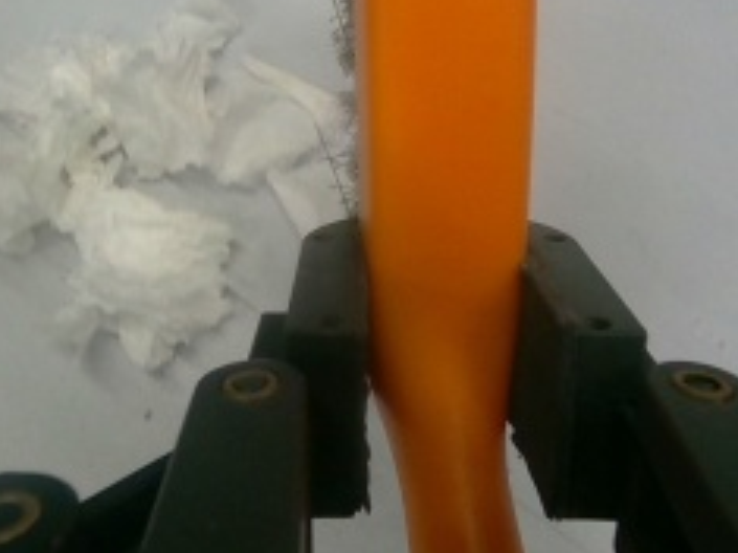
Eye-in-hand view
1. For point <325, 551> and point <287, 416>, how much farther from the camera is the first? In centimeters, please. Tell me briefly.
Looks like 13.5 cm.
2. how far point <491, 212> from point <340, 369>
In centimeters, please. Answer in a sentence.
I get 2.9 cm.
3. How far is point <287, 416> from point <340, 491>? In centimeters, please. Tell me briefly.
Around 1.8 cm, point to point.
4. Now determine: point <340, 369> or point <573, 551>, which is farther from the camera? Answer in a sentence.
That would be point <573, 551>.
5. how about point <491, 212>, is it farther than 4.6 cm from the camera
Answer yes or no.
Yes
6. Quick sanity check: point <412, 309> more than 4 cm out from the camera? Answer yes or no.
Yes
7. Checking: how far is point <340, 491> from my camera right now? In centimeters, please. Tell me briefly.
8.1 cm from the camera.
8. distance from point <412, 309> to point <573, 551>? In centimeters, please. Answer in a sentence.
That's roughly 13.3 cm.
